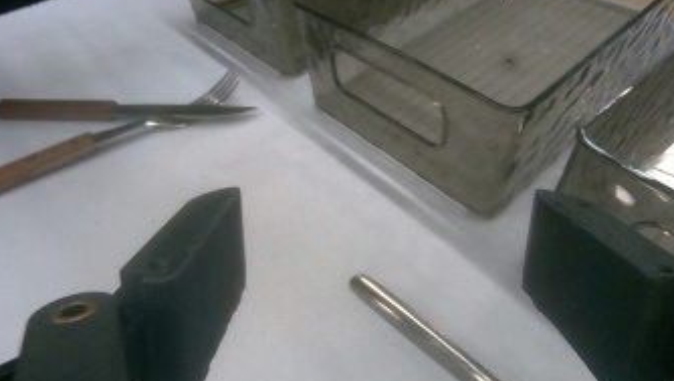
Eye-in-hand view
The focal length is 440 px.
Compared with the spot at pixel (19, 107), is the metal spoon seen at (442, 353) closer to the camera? yes
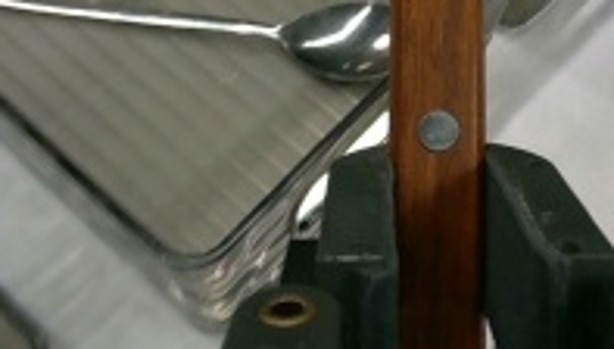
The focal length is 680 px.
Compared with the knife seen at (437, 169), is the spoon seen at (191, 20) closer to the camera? no
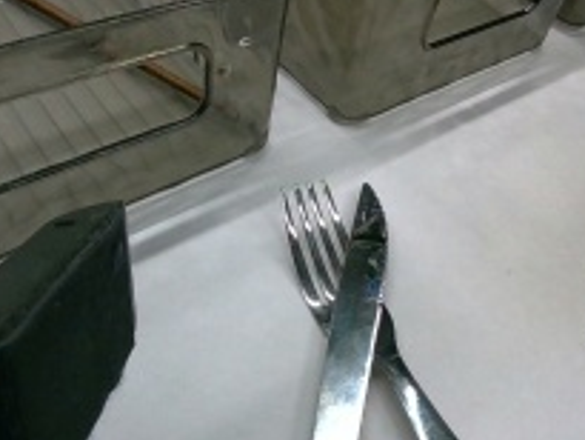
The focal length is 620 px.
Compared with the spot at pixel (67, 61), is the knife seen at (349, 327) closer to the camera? no
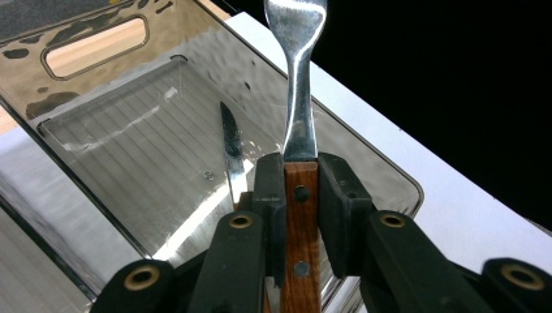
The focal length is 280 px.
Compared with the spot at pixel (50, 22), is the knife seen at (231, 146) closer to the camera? no
